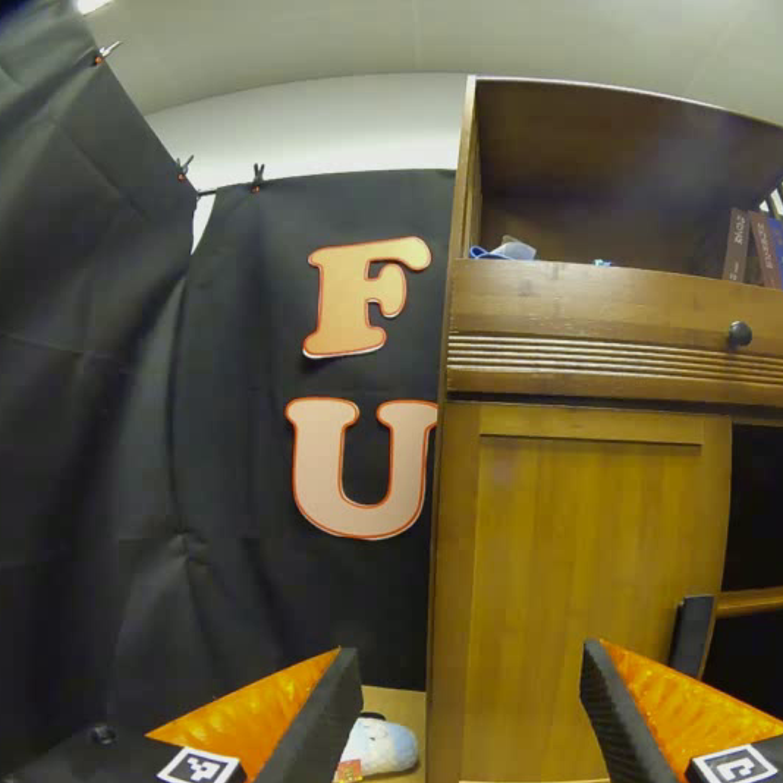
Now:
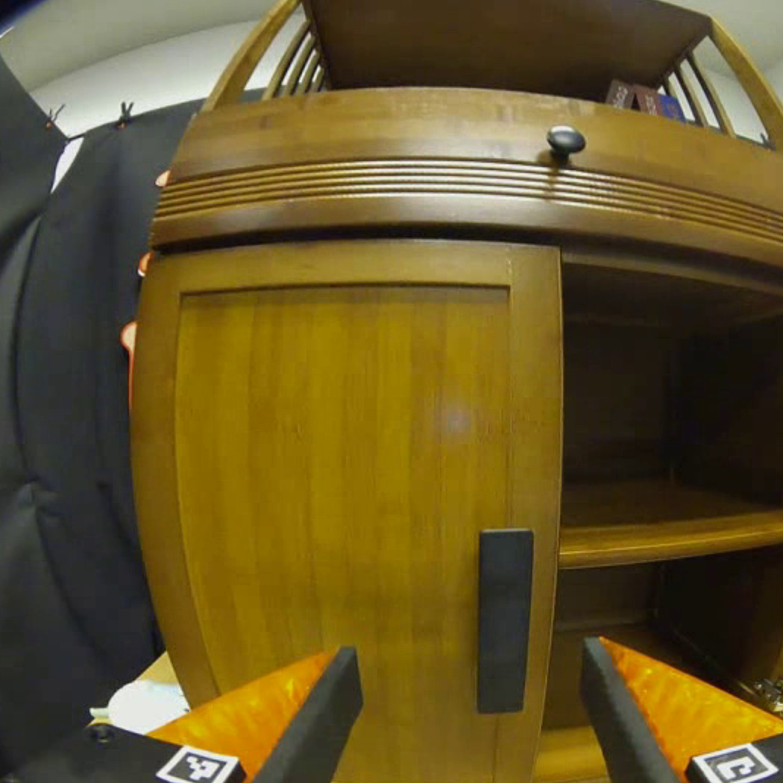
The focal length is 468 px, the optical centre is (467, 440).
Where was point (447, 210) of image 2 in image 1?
[665, 389]
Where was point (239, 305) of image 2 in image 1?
[526, 449]
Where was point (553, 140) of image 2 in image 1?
[731, 333]
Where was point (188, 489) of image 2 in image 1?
[481, 574]
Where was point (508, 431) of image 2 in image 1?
[694, 537]
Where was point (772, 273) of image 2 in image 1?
out of view
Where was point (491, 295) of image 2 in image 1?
[690, 450]
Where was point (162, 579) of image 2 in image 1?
[442, 638]
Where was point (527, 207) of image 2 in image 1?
[713, 387]
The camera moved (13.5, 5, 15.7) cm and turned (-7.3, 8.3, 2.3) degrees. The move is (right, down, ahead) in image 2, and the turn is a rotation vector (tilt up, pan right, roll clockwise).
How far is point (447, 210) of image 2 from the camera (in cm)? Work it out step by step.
Same point in image 1: (665, 389)
Lens distortion: too large to triangulate
Depth by eye ≈ 25.9 cm
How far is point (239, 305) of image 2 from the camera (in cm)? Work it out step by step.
Same point in image 1: (526, 449)
Lens distortion: too large to triangulate
Depth by eye ≈ 25.6 cm
